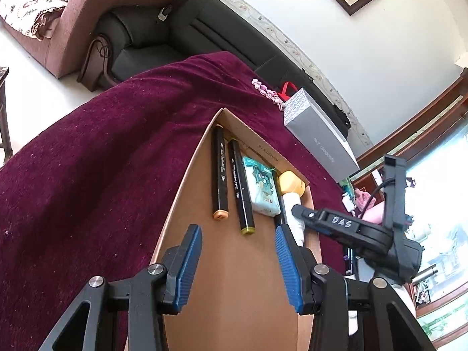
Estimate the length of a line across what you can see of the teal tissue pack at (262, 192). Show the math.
True size: about 7.7 cm
Edges: (256, 160), (267, 215)
Apparent size = sqrt((267 - 256)^2 + (215 - 160)^2) = 56 px
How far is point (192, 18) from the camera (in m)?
1.093
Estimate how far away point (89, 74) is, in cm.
89.5
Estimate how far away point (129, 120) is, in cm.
17.7
